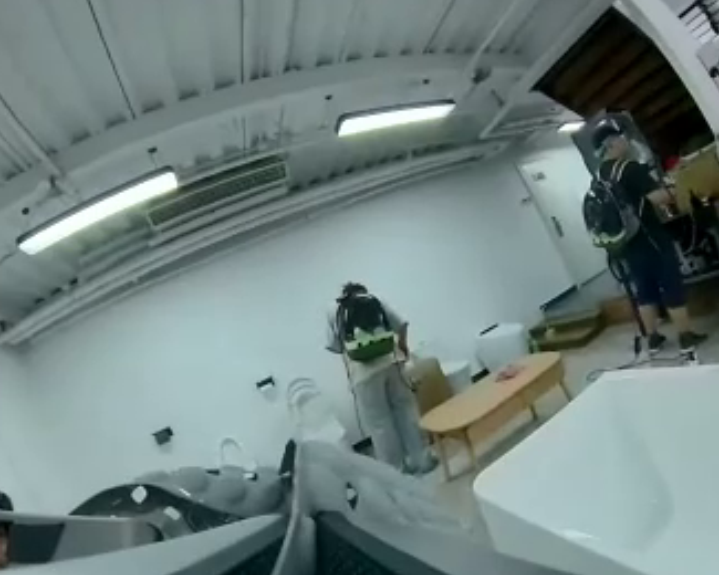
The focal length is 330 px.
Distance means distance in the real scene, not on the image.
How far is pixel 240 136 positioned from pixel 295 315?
5.299 feet

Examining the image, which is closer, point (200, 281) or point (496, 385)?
point (496, 385)

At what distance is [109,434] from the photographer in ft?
7.75

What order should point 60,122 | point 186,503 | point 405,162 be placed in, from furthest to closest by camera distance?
point 405,162, point 60,122, point 186,503

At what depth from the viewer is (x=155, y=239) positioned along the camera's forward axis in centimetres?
259.1

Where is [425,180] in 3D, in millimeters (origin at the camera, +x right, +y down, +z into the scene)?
(770, -1247, 3901)

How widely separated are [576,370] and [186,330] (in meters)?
3.46

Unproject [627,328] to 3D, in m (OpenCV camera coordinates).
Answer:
(2.491, 0.279, 2.717)

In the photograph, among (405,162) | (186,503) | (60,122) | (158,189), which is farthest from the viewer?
(405,162)

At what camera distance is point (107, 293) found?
260.0cm

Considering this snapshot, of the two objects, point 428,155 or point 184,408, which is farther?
point 428,155

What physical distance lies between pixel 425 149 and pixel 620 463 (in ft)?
12.20

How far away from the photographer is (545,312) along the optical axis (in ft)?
12.61

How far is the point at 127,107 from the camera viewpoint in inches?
63.88

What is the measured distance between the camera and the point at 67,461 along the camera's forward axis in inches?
84.79

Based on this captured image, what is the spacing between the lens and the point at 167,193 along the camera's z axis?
2414 millimetres

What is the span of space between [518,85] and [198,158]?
3.03 metres

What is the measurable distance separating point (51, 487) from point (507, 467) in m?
3.58

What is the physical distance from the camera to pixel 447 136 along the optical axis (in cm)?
380.7

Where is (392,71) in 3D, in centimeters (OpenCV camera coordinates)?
(26.5, -158.5, 233.8)

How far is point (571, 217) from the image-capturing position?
4294 millimetres

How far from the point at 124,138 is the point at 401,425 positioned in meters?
2.44

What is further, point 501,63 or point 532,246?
point 532,246
